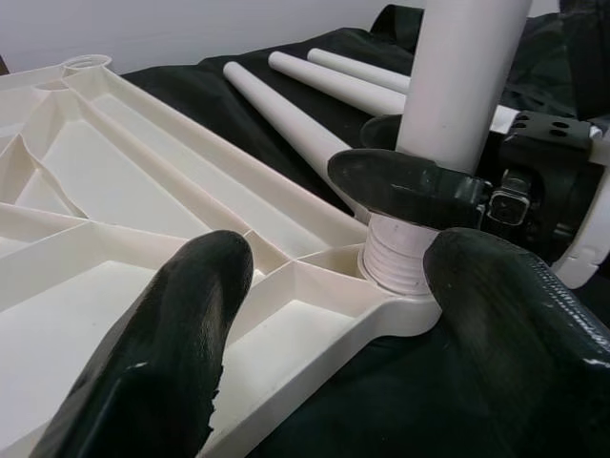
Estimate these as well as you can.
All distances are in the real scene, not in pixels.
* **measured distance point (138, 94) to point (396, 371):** 35 centimetres.
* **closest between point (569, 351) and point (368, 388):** Point (569, 351).
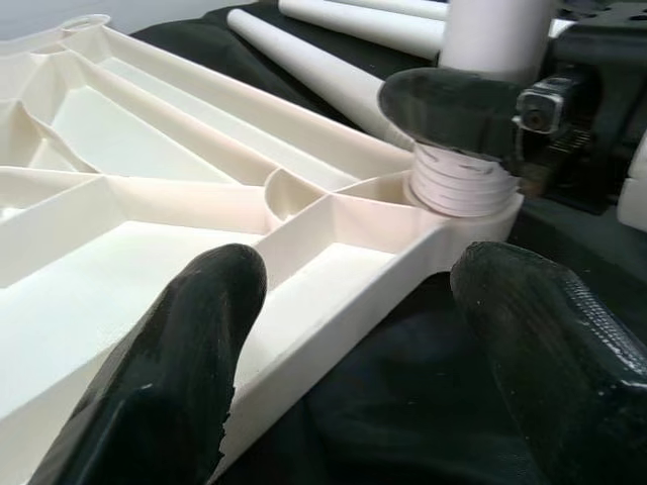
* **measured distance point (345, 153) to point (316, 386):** 13 centimetres.
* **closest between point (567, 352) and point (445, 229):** Point (567, 352).
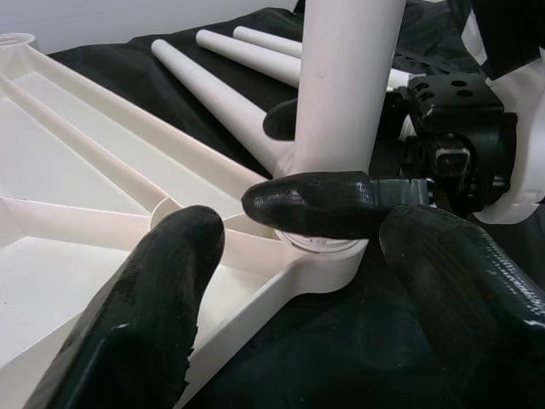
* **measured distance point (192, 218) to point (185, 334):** 3 centimetres.
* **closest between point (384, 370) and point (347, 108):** Point (347, 108).
